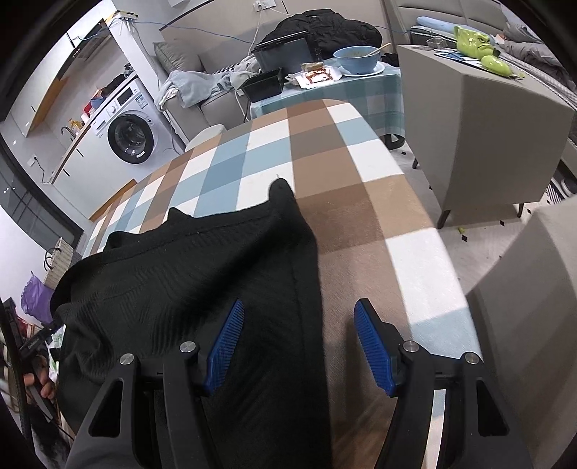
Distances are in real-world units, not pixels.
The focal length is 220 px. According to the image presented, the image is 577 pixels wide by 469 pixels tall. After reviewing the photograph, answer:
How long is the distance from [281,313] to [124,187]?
241.9 centimetres

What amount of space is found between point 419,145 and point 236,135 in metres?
0.542

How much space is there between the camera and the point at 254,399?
0.381 ft

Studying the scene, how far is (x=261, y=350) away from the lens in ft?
0.442

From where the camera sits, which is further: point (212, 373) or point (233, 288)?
point (233, 288)

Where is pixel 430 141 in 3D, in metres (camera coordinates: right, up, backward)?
(0.361, 0.287, -0.460)

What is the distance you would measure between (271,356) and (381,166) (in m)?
0.194

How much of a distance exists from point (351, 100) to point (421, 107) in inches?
12.00

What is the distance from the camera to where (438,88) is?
304 mm

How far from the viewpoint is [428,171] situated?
1.764 ft

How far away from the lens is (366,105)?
26.55 inches

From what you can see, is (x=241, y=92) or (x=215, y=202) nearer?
(x=215, y=202)

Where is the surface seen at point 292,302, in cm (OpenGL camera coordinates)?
(-0.3, -3.8, -15.0)

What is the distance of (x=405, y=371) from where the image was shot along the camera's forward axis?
2.47 inches

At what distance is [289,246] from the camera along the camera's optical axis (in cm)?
17.5

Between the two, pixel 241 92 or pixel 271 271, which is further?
pixel 241 92

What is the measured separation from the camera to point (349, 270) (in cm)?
15.3

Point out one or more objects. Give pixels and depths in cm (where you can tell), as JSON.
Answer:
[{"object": "garment", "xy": [202, 281], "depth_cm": 16.9}, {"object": "blue bowl", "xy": [357, 60]}, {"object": "cloth", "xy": [361, 202], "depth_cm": 18.1}, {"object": "grey cabinet", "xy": [483, 126]}]
